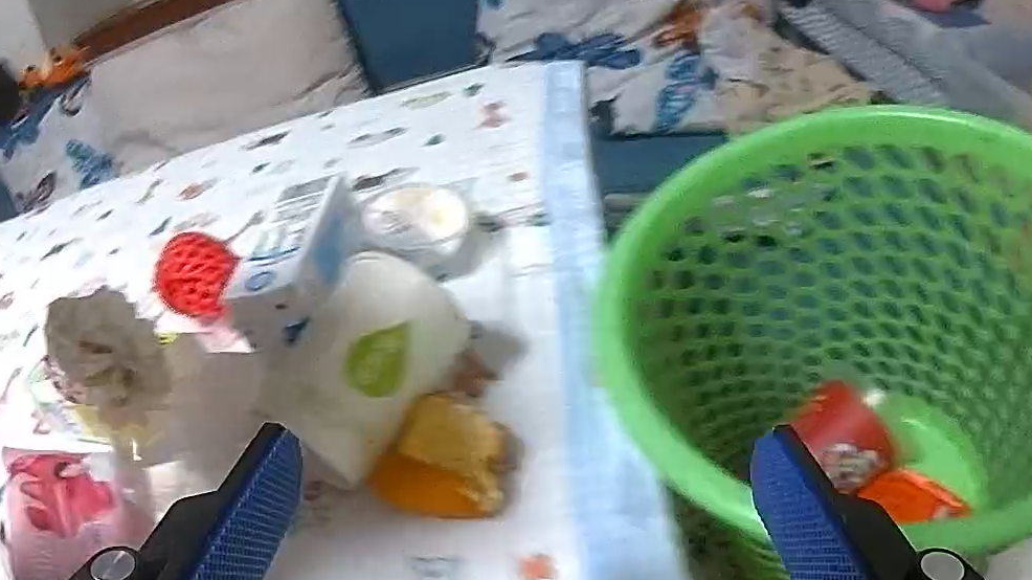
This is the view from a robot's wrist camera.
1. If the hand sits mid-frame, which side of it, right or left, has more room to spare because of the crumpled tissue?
right
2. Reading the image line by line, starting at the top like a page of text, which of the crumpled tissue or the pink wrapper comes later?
the pink wrapper
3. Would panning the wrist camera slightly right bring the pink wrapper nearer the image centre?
no
